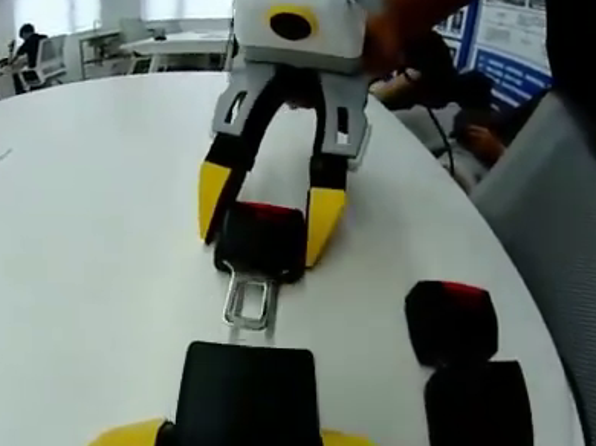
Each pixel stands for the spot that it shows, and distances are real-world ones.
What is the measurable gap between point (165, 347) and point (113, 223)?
0.11 meters

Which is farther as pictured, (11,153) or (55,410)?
(11,153)

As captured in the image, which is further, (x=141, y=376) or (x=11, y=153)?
(x=11, y=153)

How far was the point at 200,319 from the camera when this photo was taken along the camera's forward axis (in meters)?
0.16

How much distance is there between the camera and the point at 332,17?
0.492 ft

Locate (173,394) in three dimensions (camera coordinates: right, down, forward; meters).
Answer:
(-0.053, 0.075, 0.120)

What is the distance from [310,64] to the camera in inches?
7.52

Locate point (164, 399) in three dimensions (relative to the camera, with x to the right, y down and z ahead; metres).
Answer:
(-0.057, 0.077, 0.117)

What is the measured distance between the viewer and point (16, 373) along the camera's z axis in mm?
102

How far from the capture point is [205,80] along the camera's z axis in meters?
0.61

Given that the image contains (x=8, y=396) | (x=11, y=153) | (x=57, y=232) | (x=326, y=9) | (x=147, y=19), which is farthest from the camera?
(x=147, y=19)

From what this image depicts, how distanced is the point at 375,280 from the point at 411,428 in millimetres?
98

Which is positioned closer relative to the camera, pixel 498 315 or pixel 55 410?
pixel 55 410

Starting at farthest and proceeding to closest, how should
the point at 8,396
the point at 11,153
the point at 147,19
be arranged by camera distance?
1. the point at 147,19
2. the point at 11,153
3. the point at 8,396

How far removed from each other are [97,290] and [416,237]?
0.769 feet

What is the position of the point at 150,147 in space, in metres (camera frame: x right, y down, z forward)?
(-0.153, -0.086, 0.315)

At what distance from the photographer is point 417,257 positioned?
9.12 inches

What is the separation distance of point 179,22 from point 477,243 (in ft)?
13.82

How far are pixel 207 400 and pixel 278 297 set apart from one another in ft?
0.29

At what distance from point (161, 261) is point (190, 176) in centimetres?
10.9

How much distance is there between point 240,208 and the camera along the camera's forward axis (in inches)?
7.49

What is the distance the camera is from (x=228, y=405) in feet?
0.31

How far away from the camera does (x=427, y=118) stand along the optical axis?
114.6 centimetres
